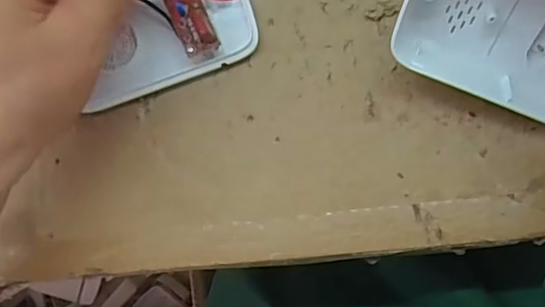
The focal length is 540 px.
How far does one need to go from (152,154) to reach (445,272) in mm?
238

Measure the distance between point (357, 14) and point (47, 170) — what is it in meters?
0.168

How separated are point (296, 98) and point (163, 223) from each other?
0.290 ft

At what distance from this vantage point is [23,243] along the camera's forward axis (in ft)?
0.920

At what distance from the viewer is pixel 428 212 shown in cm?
25.3

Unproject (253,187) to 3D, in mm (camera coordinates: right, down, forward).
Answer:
(-8, 17, 268)

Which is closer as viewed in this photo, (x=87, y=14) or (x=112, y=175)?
(x=87, y=14)

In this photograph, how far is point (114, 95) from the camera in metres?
0.279

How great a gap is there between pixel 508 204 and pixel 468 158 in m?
0.030

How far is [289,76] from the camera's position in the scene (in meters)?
0.276

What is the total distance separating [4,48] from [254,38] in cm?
10.9

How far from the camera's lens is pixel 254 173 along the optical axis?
26.9 centimetres

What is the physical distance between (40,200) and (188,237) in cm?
7.3

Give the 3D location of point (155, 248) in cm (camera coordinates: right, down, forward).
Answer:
(-5.5, 4.7, 27.1)

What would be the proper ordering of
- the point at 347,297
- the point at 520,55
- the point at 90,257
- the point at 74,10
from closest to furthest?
the point at 74,10 < the point at 520,55 < the point at 90,257 < the point at 347,297

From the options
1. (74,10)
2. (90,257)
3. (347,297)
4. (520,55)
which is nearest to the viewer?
(74,10)

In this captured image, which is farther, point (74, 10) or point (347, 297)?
point (347, 297)

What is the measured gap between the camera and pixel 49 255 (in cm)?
27.7

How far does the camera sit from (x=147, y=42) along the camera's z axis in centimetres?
28.7

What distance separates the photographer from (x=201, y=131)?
0.278 m

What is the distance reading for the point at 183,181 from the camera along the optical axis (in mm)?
275

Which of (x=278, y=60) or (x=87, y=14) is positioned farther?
(x=278, y=60)

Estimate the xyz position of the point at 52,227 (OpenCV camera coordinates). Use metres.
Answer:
(-0.104, 0.037, 0.281)
